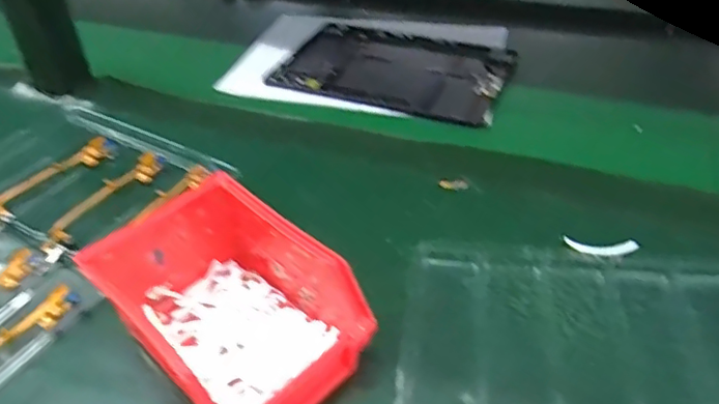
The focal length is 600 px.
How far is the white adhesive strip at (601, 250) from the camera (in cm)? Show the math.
Opposite edges: (565, 243), (639, 248)
Physical size ~ 5.2 cm
Apparent size = sqrt((639 - 565)**2 + (248 - 243)**2) = 74 px
Depth = focal length * physical size / apparent size = 600 * 5.2 / 74 = 42.2 cm
